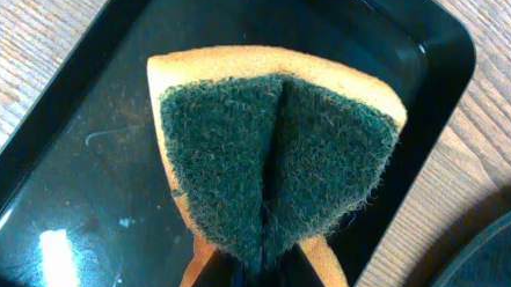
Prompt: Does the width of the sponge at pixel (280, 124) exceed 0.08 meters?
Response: No.

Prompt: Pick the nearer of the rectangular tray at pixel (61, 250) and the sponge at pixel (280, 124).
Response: The sponge.

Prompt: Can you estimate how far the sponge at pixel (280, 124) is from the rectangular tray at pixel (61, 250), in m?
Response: 0.187 meters.

